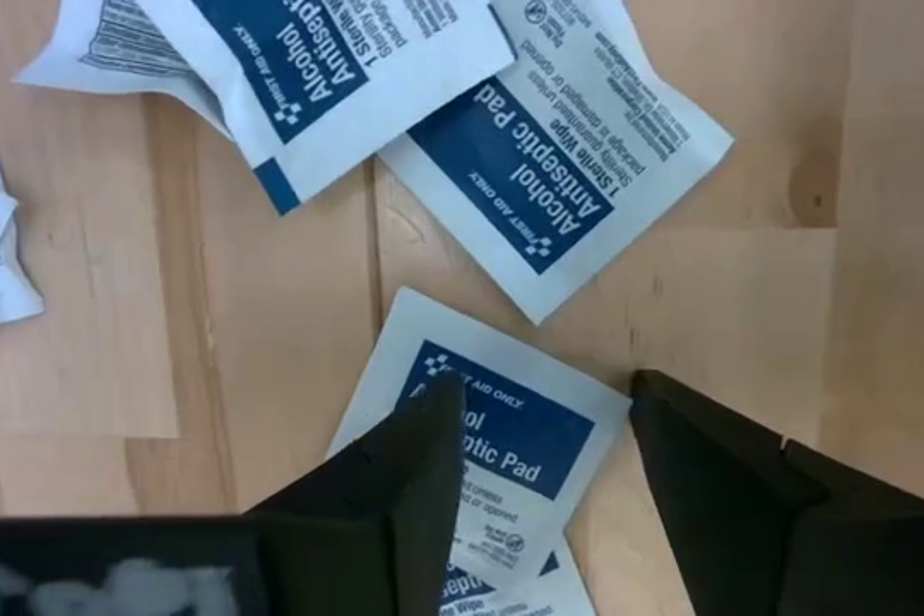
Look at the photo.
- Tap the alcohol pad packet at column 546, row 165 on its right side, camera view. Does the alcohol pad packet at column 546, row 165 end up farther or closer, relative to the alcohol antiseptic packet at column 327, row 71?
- Closer
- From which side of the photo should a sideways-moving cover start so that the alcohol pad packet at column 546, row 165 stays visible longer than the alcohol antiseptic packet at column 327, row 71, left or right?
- Left
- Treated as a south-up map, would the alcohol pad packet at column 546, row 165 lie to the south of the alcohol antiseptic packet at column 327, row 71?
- No
